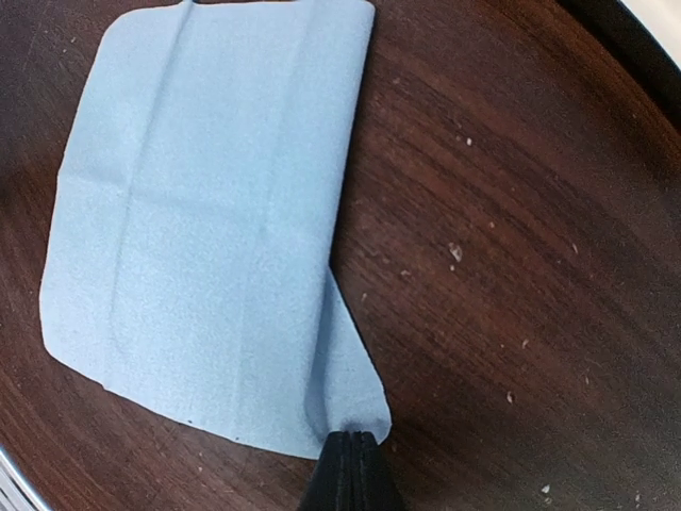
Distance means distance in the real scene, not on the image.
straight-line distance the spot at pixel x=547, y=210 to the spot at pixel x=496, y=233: 17 millimetres
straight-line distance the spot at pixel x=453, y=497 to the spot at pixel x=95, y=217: 147 millimetres
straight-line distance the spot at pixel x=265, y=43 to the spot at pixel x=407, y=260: 76 millimetres
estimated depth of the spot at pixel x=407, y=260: 92 millimetres
